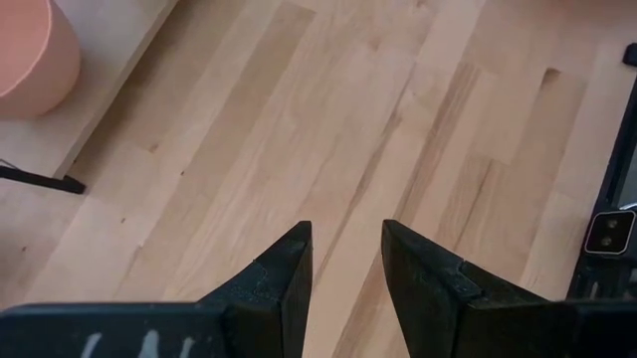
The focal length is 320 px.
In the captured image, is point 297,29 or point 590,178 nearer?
point 590,178

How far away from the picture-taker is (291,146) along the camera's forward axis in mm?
368

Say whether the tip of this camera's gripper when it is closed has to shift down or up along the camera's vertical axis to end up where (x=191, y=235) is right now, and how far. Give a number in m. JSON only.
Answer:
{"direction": "down", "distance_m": 0.040}

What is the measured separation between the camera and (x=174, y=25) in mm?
414

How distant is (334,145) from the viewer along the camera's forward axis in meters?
0.365

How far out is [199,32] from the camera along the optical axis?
1.346 ft

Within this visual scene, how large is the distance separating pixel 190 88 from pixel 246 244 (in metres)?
0.204

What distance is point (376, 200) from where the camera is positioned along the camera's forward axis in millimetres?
347

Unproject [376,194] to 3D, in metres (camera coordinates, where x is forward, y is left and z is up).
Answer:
(0.349, -0.060, -0.014)

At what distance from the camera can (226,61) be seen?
39.8 centimetres

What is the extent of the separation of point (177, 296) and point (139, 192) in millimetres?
127

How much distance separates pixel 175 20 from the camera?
0.415m

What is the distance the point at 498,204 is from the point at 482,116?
0.100m

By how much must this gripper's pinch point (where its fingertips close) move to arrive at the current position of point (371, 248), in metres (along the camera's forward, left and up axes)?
(0.227, -0.043, -0.050)

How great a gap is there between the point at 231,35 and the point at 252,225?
0.796ft

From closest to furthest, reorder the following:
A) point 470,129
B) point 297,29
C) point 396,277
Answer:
point 396,277, point 470,129, point 297,29

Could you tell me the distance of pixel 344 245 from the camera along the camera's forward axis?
13.35 inches

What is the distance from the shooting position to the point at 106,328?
1.35 inches

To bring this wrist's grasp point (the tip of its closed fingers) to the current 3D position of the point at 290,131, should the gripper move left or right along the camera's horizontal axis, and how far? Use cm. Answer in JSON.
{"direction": "left", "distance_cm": 4.6}

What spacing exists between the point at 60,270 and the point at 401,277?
0.416 meters

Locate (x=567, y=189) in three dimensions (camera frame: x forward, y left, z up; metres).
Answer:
(0.337, -0.261, -0.008)

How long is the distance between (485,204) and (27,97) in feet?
1.477

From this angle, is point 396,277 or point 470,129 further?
point 470,129

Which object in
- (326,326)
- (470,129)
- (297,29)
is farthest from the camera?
(297,29)

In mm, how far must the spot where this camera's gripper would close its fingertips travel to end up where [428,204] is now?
256

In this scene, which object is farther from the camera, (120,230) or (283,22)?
(283,22)

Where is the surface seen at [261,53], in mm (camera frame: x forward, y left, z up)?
(398, 74, 159)
